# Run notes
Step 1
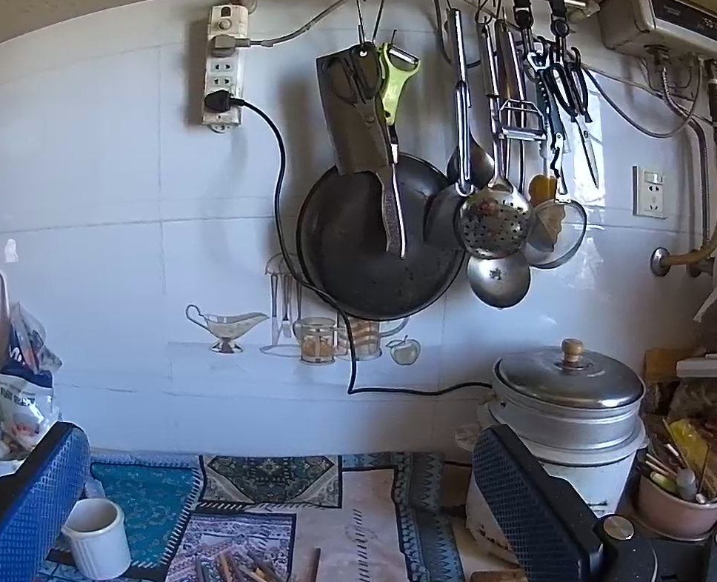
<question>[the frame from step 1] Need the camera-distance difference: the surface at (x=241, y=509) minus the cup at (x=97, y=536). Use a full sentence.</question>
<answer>The depth of the surface at (x=241, y=509) exceeds that of the cup at (x=97, y=536) by 22.9 cm.</answer>
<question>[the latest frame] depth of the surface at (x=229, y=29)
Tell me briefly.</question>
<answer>The surface at (x=229, y=29) sits 56.7 cm from the camera.</answer>
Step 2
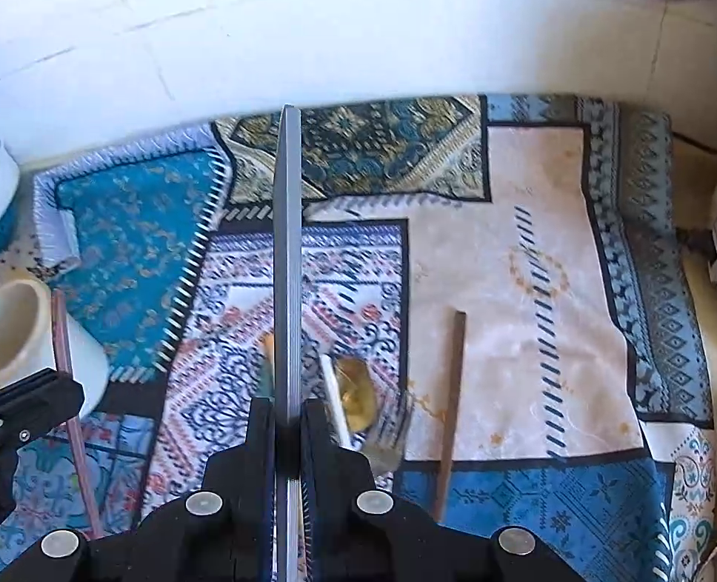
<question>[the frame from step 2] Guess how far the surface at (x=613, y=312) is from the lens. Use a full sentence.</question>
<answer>The camera's distance to the surface at (x=613, y=312) comes out to 30.9 cm.</answer>
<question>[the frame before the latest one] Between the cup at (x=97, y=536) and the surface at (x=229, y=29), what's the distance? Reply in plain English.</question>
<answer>Straight-line distance, the cup at (x=97, y=536) to the surface at (x=229, y=29): 71.7 cm.</answer>
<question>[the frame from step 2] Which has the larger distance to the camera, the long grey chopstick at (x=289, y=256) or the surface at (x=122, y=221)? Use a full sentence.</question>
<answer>Between the surface at (x=122, y=221) and the long grey chopstick at (x=289, y=256), the one that lies farther from the camera is the surface at (x=122, y=221).</answer>
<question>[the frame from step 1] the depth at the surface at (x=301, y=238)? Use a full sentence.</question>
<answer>The surface at (x=301, y=238) has a depth from the camera of 62.4 cm.</answer>
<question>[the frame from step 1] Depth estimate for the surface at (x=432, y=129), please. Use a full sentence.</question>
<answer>From where the picture was taken, the surface at (x=432, y=129) is about 64.7 cm away.</answer>
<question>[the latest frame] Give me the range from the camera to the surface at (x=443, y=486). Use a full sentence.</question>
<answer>The distance from the camera to the surface at (x=443, y=486) is 25.3 cm.</answer>
